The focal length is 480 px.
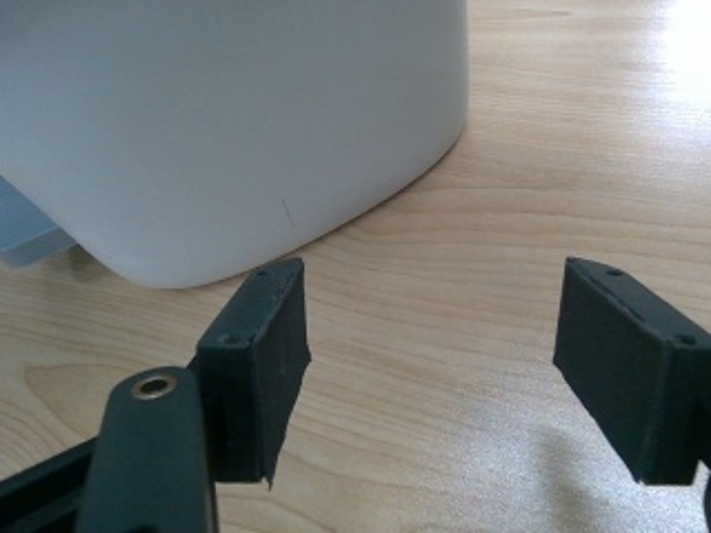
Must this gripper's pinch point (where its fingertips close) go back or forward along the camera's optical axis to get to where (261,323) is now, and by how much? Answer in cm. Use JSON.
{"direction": "back", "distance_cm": 3.5}

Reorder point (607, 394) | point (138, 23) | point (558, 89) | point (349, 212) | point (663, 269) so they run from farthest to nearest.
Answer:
point (558, 89) → point (349, 212) → point (663, 269) → point (138, 23) → point (607, 394)

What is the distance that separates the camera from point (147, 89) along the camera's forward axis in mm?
130

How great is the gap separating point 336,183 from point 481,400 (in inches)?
3.55

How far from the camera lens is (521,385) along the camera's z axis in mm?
136

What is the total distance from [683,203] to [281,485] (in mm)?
161

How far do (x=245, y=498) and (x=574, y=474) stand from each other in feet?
0.291

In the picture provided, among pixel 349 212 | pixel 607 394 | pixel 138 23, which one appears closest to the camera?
pixel 607 394

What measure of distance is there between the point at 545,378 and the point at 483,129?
0.121m

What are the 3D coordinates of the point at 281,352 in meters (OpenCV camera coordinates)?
(-0.012, 0.015, 0.083)

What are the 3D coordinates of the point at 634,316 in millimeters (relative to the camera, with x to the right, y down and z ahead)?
(44, 8, 73)

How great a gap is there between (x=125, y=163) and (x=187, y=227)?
0.029 meters

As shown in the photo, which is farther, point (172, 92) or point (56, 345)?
point (56, 345)

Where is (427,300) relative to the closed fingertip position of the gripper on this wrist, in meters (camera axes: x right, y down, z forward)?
(0.008, 0.005, 0.051)

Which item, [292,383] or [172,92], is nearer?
[292,383]

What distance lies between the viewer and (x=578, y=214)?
16.9 centimetres

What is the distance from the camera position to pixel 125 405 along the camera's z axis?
0.065 metres

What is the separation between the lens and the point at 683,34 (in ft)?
0.724

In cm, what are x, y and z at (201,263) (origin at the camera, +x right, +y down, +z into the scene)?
(-5.5, -0.1, 17.8)

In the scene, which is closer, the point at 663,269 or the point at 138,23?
the point at 138,23

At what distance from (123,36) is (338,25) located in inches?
2.29

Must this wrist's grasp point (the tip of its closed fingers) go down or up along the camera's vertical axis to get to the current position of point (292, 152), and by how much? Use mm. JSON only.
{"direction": "up", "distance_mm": 44}

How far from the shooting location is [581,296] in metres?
0.088

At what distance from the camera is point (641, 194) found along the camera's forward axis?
167mm

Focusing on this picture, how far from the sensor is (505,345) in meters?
0.145

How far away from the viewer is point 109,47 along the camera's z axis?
0.121 meters

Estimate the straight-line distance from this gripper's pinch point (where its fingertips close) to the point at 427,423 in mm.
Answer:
46
